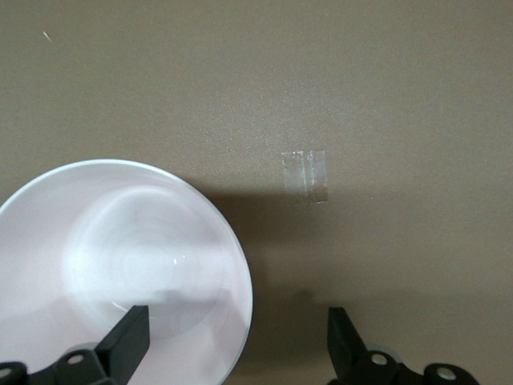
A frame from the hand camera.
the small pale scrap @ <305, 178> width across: 2cm
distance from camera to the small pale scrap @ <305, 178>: 17cm
